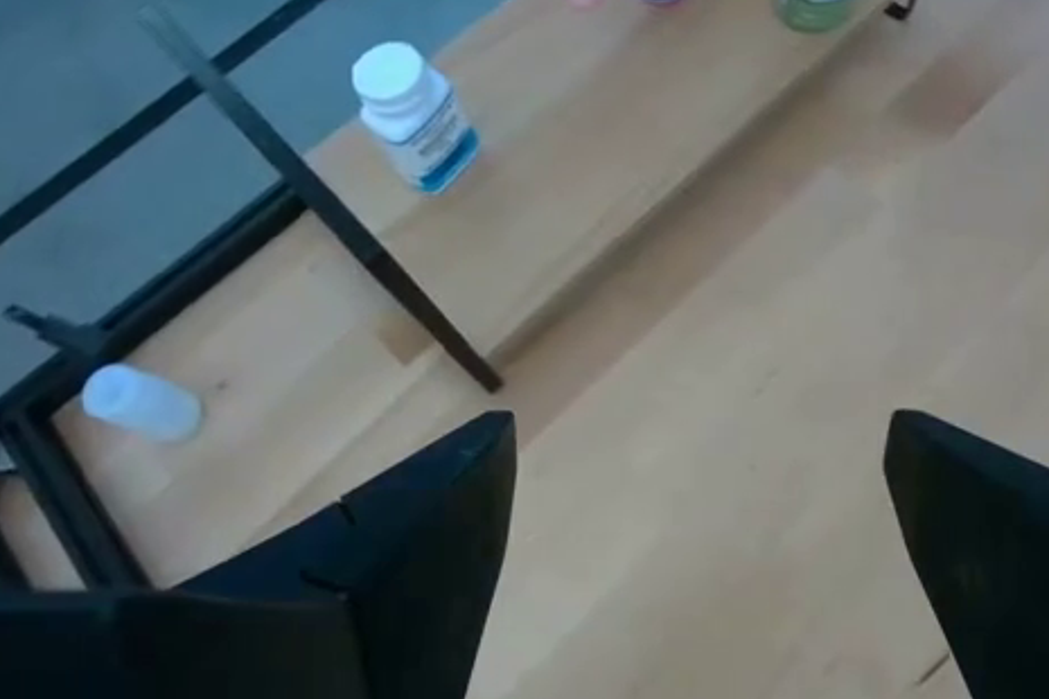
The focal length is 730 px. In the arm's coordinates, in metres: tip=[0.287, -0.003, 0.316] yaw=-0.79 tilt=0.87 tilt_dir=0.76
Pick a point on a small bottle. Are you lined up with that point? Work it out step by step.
Small bottle: at (136, 402)
Going straight down, the gripper lands at: (637, 659)
Offset right in the image ~ -0.288 m
Offset up in the image ~ 0.128 m
Image right, in the arm's axes = (cos(yaw), sin(yaw)) = (cos(-0.79), sin(-0.79)) = (0.704, -0.710)
Image up, in the arm's axes = (-sin(yaw), cos(yaw)) = (0.710, 0.704)
Move = offset right * image right + offset up * image up = -0.288 * (0.704, -0.710) + 0.128 * (0.710, 0.704) = (-0.112, 0.295) m
New position = tip + move = (0.287, -0.003) + (-0.112, 0.295) = (0.175, 0.292) m
Length of the move = sqrt((-0.112)**2 + 0.295**2) = 0.316 m
Lined up (within 0.02 m)? 0.316 >= 0.02, so no
